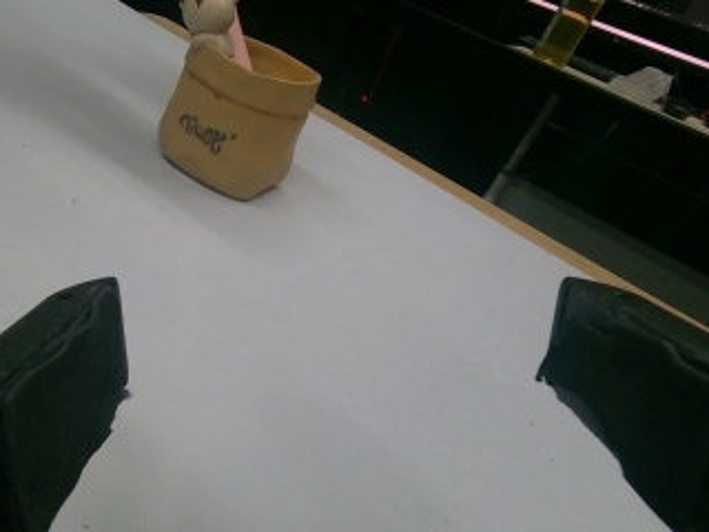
1. Moving the tan sack-shaped pot at pixel 233,118 toward the bottle: is that a move to the left or to the right in this view?
right
2. Is the tan sack-shaped pot at pixel 233,118 narrow enough for a parallel gripper with a 20 cm stroke?
Yes
3. Destination is the bottle. Moving the tan sack-shaped pot at pixel 233,118 there: closer to the camera or farther from the camera?
farther
